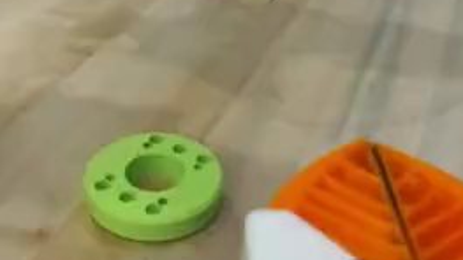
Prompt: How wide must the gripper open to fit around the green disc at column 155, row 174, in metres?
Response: roughly 0.085 metres

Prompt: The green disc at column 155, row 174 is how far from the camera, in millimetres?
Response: roughly 425 millimetres

